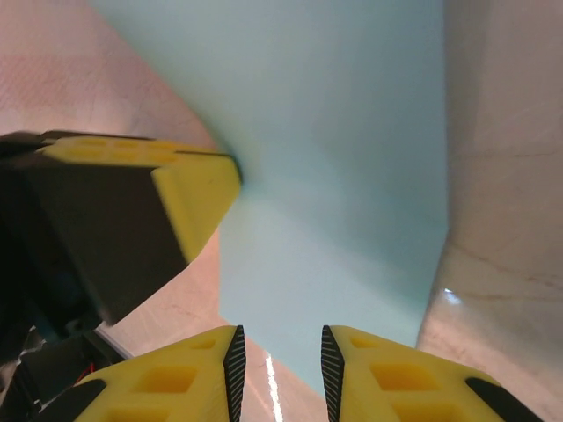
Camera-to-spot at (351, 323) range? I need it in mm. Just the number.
125
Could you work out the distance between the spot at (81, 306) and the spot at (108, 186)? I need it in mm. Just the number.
46
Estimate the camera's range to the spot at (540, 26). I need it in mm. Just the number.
67
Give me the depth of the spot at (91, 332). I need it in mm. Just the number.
396
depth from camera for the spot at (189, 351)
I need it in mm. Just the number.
74
